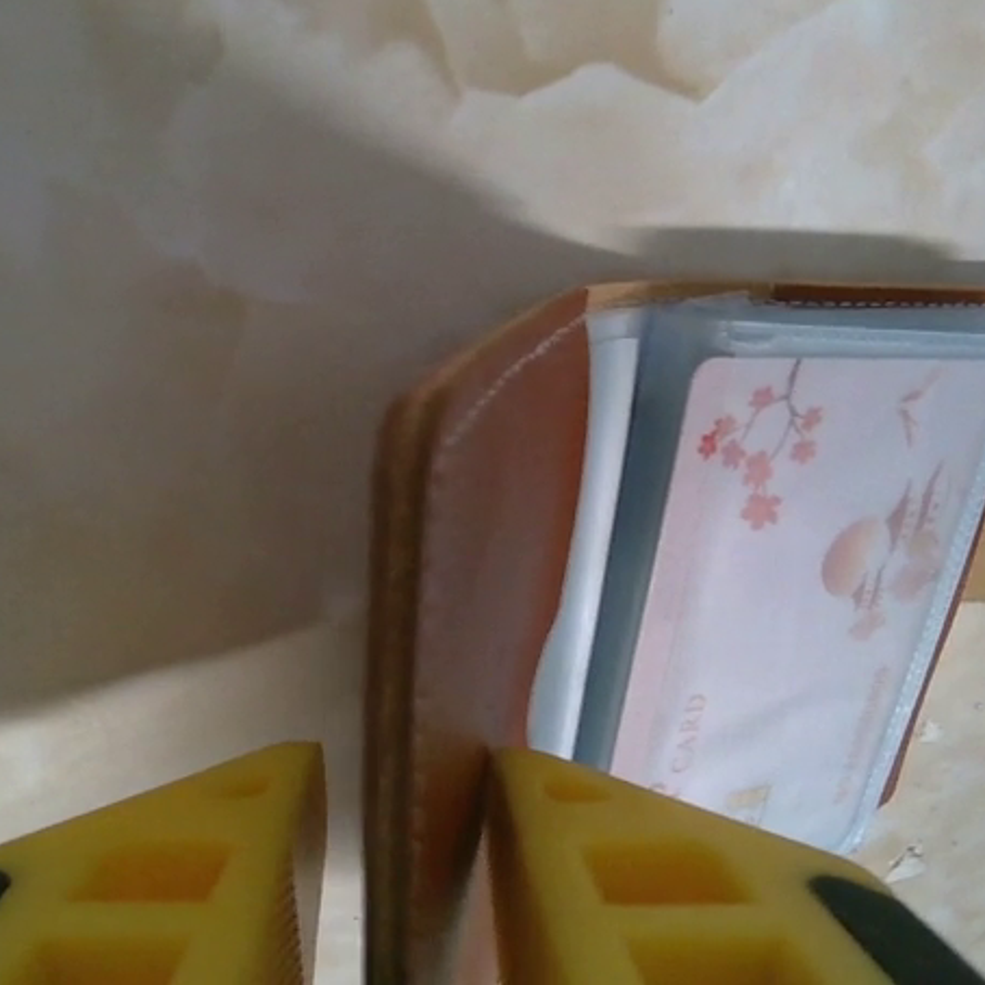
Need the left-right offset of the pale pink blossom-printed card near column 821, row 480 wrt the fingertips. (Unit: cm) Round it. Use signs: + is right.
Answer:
5
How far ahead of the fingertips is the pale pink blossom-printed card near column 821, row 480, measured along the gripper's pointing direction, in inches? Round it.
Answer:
1
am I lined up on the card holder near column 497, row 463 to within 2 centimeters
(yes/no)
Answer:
No.
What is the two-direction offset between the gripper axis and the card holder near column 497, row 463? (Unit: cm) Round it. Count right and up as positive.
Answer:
(1, 4)
